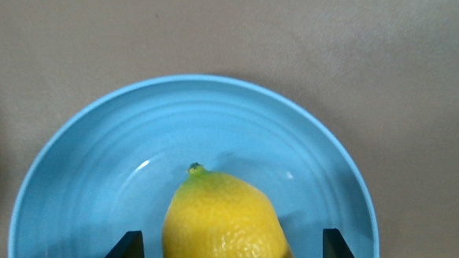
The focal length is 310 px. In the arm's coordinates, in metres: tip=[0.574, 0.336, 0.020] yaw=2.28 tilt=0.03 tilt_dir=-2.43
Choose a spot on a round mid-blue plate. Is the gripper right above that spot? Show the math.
Round mid-blue plate: at (79, 169)
Spot straight below the gripper: (233, 233)
Offset right in the image ≈ -0.080 m
Offset up in the image ≈ 0.037 m
Image right, in the arm's axes = (cos(yaw), sin(yaw)) = (cos(2.28), sin(2.28)) = (-0.651, 0.759)
Image up, in the arm's axes = (-sin(yaw), cos(yaw)) = (-0.759, -0.651)
Move = offset right × image right + offset up × image up = -0.080 × (-0.651, 0.759) + 0.037 × (-0.759, -0.651) = (0.024, -0.085) m
Goal = tip + move = (0.574, 0.336) + (0.024, -0.085) = (0.598, 0.251) m
Distance to move = √(0.024² + (-0.085)²) = 0.088 m
Lined up (within 0.02 m)? 0.088 ≥ 0.02, so no
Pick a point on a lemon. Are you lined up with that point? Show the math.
Lemon: at (227, 247)
Spot straight below the gripper: (233, 233)
Offset right in the image ≈ 0.000 m
Offset up in the image ≈ 0.014 m (measured in the arm's xy plane; from this camera angle, the point appears below the landing spot)
Image right, in the arm's axes = (cos(yaw), sin(yaw)) = (cos(2.28), sin(2.28)) = (-0.651, 0.759)
Image up, in the arm's axes = (-sin(yaw), cos(yaw)) = (-0.759, -0.651)
Move = offset right × image right + offset up × image up = 0.000 × (-0.651, 0.759) + 0.014 × (-0.759, -0.651) = (-0.011, -0.009) m
Goal = tip + move = (0.574, 0.336) + (-0.011, -0.009) = (0.563, 0.327) m
Distance to move = √((-0.011)² + (-0.009)²) = 0.014 m
Lined up (within 0.02 m)? 0.014 < 0.02, so yes
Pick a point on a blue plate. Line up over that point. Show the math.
Blue plate: at (94, 169)
Spot straight below the gripper: (233, 233)
Offset right in the image ≈ -0.073 m
Offset up in the image ≈ 0.036 m
Image right, in the arm's axes = (cos(yaw), sin(yaw)) = (cos(2.28), sin(2.28)) = (-0.651, 0.759)
Image up, in the arm's axes = (-sin(yaw), cos(yaw)) = (-0.759, -0.651)
Move = offset right × image right + offset up × image up = -0.073 × (-0.651, 0.759) + 0.036 × (-0.759, -0.651) = (0.020, -0.079) m
Goal = tip + move = (0.574, 0.336) + (0.020, -0.079) = (0.594, 0.257) m
Distance to move = √(0.020² + (-0.079)²) = 0.081 m
Lined up before moving (within 0.02 m)? 0.081 ≥ 0.02, so no
